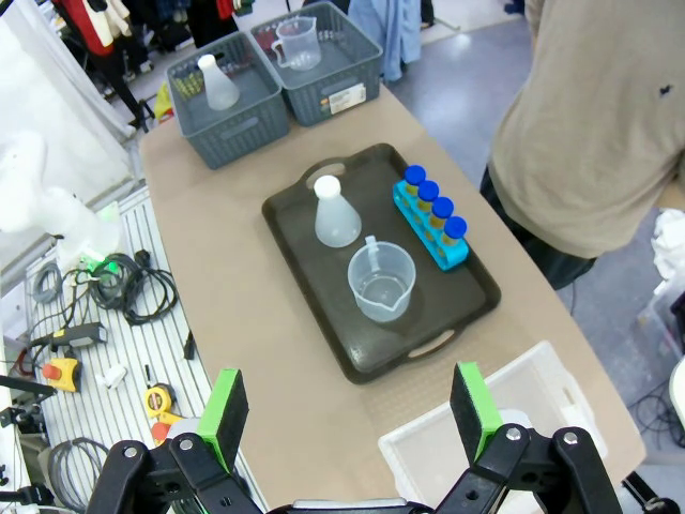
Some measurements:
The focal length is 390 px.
[request] Is the dark brown tray at (310, 252) nearer to the point the photo was taken from than the spot at (442, 20)?
[reply] yep
[request] Is the blue rack at (431, 229) at less than 30 centimeters from the camera?
[reply] nope
[request] what is the distance from camera to the spot at (504, 43) minus the distance to the white conical flask at (335, 215)
Measure in cm. Roughly is fine.
[reply] 158
[request] The spot at (112, 21) vs the spot at (67, 295): how much deeper into the scene is the first, in cm? Roughly is fine.
[reply] 43
[request] Which of the spot at (573, 97) or the spot at (492, 254) is the shorter distance from the camera?
[reply] spot at (573, 97)
[request] How far from the camera would you say the spot at (337, 356) is, in cm? Roughly is fine.
[reply] 59
